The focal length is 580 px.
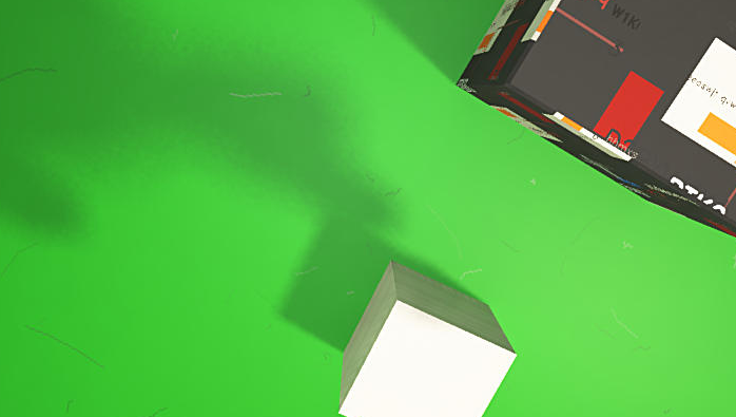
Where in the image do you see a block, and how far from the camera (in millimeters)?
(423, 362), 149 millimeters

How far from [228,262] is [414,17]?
0.092m

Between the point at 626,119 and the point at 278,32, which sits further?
the point at 278,32

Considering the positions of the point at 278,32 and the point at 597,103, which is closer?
the point at 597,103

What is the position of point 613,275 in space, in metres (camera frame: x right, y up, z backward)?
(0.077, -0.021, -0.180)

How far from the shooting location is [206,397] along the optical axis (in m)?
0.188

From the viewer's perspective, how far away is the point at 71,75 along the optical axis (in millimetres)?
167

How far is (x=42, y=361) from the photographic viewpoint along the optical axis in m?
0.185

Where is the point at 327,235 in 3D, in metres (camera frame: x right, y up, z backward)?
(-0.012, -0.008, -0.177)

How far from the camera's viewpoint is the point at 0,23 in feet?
0.537

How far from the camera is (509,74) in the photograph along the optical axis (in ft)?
0.357

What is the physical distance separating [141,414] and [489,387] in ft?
0.373

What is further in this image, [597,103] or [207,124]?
[207,124]

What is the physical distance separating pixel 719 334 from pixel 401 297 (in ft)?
0.370

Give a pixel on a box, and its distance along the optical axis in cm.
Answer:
(676, 78), 10.8 cm

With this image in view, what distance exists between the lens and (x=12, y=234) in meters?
0.176

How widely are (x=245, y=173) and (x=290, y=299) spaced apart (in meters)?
0.042

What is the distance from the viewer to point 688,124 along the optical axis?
11.0cm

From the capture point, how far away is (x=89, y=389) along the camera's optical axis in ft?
0.614
